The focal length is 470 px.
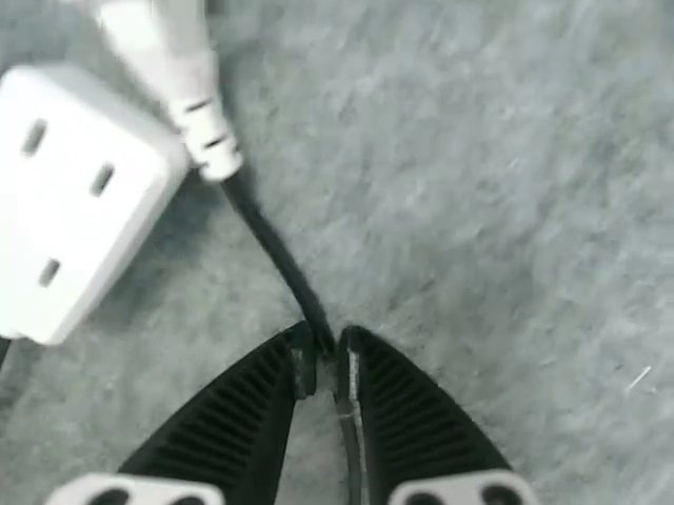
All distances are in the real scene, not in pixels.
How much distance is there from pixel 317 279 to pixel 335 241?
0.038 ft

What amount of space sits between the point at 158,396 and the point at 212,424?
0.055 m

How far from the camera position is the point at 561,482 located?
0.485ft

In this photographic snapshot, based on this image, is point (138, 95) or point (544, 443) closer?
point (138, 95)

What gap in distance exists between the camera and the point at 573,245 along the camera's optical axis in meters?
0.117

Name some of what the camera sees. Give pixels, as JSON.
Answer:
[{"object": "black cord", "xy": [276, 254]}]

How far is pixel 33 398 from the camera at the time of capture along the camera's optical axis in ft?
0.457

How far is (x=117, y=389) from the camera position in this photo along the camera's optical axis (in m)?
0.138

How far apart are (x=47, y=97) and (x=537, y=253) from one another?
113 mm

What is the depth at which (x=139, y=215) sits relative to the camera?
102 millimetres

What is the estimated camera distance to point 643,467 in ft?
0.472

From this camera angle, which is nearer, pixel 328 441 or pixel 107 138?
pixel 107 138

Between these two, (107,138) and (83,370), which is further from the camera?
(83,370)

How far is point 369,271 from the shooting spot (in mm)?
122

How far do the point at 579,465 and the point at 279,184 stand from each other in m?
0.123

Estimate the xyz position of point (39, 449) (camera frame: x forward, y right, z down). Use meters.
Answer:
(0.147, -0.096, 0.061)

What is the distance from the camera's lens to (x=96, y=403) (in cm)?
14.0

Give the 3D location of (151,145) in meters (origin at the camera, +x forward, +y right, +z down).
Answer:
(0.097, -0.040, -0.022)
